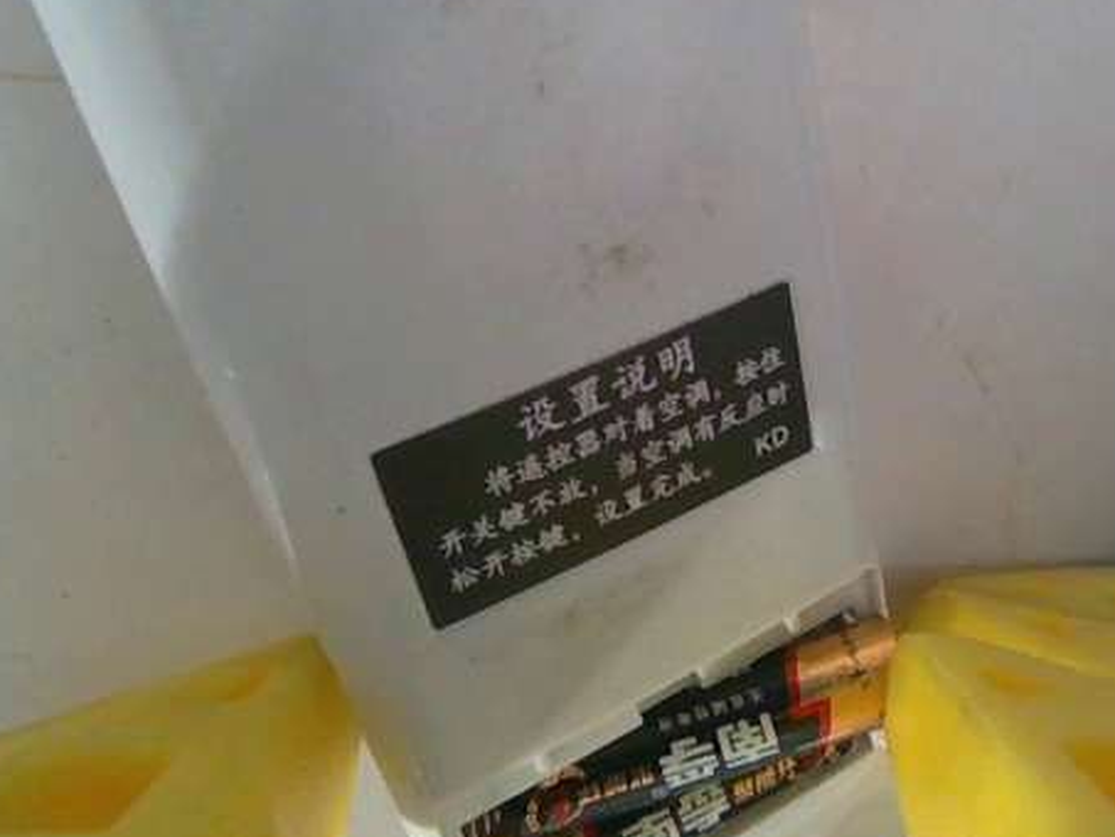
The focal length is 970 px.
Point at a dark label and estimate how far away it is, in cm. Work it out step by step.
Position in the image: (535, 483)
Edge pixels: (402, 543), (800, 377)
Apparent size = √((800 - 402)² + (543 - 377)²) = 431 px
Actual size ≈ 3.7 cm
Depth = focal length · actual size / apparent size = 970 · 3.7 / 431 = 8.3 cm
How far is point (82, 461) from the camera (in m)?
0.082
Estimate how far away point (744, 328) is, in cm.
8.3
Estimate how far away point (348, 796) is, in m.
0.091
